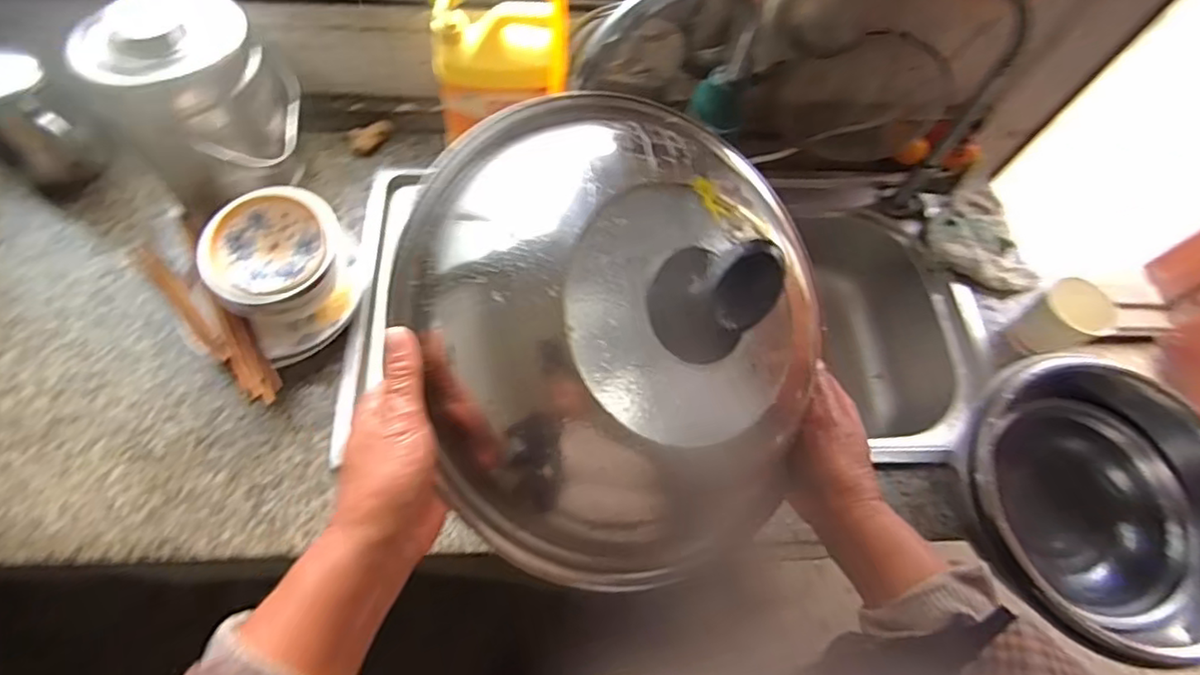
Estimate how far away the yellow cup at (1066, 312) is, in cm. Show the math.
Edges: (1019, 355), (1100, 288)
Physical span ≈ 12.2 cm
Apparent span = √((1100 − 1019)² + (355 − 288)²) = 105 px
Focal length ≈ 630 px
Distance from the camera = focal length × physical span / apparent span = 630 × 12.2 / 105 = 73.2 cm
